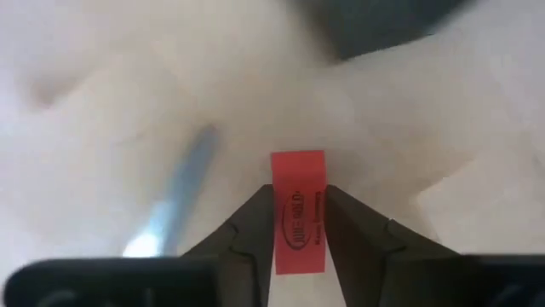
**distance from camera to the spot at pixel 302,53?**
9.0 cm.

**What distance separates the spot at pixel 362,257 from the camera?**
6.6 cm.

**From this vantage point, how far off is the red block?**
9.8 cm.

